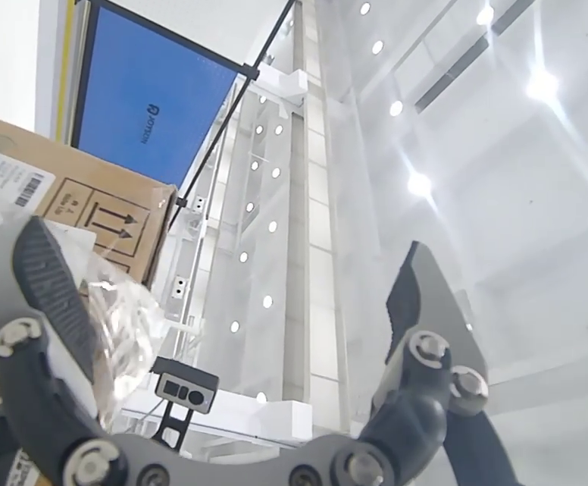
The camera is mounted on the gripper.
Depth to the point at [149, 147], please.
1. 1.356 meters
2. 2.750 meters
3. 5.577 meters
2
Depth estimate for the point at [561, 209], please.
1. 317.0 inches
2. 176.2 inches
2
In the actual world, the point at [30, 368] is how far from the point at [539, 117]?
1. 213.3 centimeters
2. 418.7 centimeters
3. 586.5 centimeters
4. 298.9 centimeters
3
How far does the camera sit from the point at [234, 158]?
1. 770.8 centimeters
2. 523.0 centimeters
1
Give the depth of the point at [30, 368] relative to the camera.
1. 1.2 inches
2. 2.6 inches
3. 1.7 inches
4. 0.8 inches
2
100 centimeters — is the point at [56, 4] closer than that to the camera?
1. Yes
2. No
2
